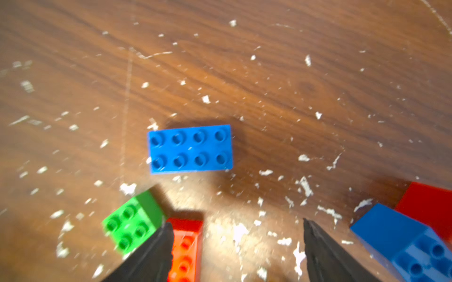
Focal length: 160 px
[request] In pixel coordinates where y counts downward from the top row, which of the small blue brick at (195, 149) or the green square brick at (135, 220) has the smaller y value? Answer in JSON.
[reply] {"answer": "the small blue brick"}
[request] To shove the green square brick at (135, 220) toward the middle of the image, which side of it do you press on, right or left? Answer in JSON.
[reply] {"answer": "left"}
